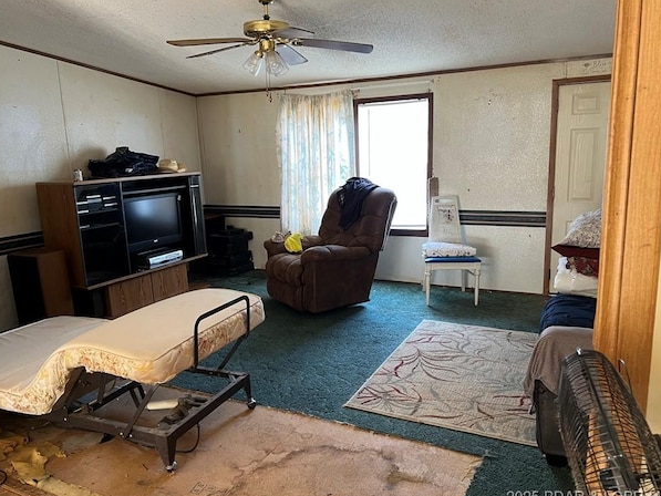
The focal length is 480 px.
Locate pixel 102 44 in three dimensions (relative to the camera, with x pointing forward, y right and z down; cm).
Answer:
(378, -181, -161)

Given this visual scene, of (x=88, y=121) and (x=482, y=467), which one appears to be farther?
(x=88, y=121)

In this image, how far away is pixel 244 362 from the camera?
3.24m

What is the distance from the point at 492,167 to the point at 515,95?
0.68 meters

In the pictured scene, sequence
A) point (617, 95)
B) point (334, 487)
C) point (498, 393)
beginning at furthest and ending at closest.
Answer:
point (498, 393) → point (334, 487) → point (617, 95)

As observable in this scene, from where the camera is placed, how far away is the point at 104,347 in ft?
6.54

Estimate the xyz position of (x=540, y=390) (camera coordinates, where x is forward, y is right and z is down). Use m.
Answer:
(1.99, 0.87, 0.59)

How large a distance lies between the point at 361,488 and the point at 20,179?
363 cm

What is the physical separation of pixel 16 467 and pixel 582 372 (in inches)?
95.0

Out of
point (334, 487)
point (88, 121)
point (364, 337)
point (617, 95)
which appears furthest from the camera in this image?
point (88, 121)

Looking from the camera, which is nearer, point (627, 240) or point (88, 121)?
point (627, 240)

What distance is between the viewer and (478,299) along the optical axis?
4.56m

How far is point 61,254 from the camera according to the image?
385cm

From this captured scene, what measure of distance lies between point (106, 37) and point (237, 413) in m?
2.94

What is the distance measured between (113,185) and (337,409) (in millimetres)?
2817

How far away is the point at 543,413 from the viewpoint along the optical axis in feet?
6.58

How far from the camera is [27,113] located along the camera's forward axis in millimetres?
3895

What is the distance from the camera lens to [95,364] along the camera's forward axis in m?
2.01

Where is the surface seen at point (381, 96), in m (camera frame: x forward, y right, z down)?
(5.01, 0.53, -1.58)

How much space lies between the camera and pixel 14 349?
2.63m

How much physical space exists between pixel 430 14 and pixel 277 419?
2662 millimetres

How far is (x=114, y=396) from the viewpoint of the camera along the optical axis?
2517mm

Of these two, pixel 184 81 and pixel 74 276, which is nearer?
pixel 74 276
